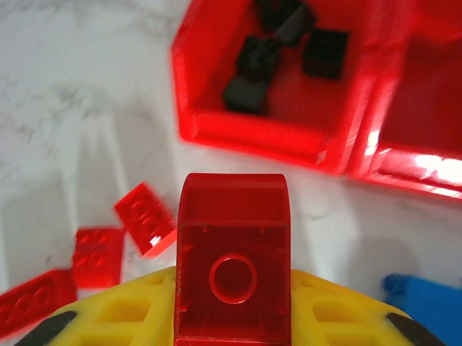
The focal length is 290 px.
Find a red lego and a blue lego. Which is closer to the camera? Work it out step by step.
Red lego: at (233, 298), depth ~ 7.3 cm
Blue lego: at (434, 304), depth ~ 14.8 cm
Compare the depths: 7.3 < 14.8
Answer: red lego
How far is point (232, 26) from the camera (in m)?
0.230
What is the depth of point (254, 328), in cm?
7.3
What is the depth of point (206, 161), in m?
0.236
